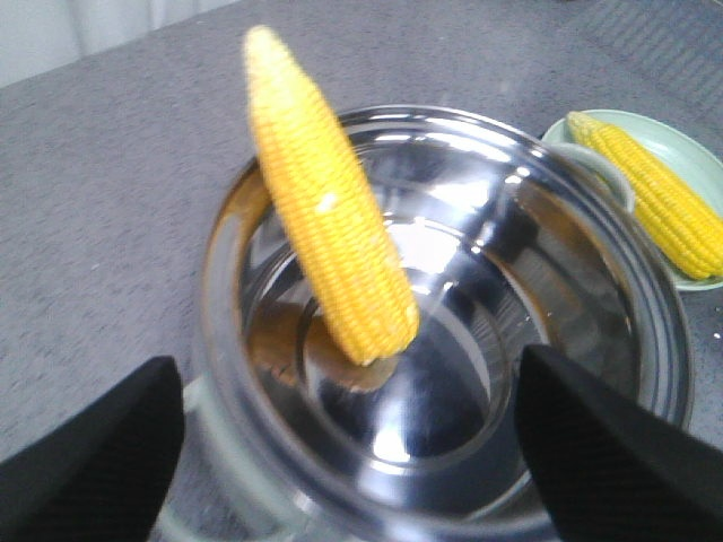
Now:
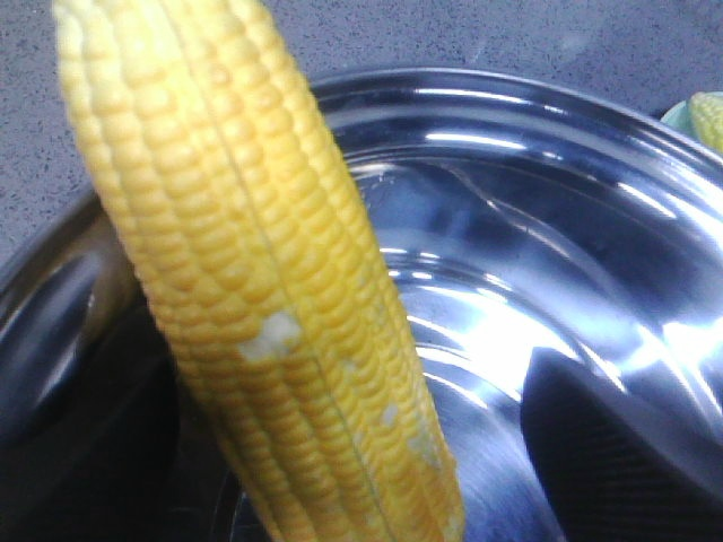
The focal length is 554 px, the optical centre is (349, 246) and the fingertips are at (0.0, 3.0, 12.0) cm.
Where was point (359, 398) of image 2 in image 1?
[361, 230]
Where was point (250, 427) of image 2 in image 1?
[318, 244]
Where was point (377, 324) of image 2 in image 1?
[365, 203]
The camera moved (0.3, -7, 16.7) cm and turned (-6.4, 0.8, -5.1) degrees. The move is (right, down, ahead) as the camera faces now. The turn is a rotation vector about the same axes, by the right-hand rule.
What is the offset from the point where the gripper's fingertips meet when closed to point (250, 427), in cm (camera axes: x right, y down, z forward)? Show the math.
Match in image 1: (318, 244)
Lens distortion: small
Without the rotation = (318, 244) rotated by (6.4, -0.8, 5.1) degrees = (313, 179)
Parallax in y = 179 - 427 = -248 px
Pixels from centre = 179 - 246 = -67 px
Depth = (focal length * move down - pixels from centre * move ahead) / parallax = (554 * (-7) - (-67) * 16.7) / (-248) = (-3878 - (-1118.9)) / (-248) = -2759.1 / (-248) = 11.1 cm
Right of the camera = (x - centre x) * depth / focal length = (250 - 349) * 11.1 / 554 = -2.0 cm
Down from the camera = (y - centre y) * depth / focal length = (427 - 246) * 11.1 / 554 = 3.6 cm
From the fingertips = (right, down, depth) - fingertips = (-2.0, 3.6, 11.1) - (0.0, 3.0, 12.0) = (-2.0, 0.6, -0.9) cm
Is that point where the fingertips would close? maybe
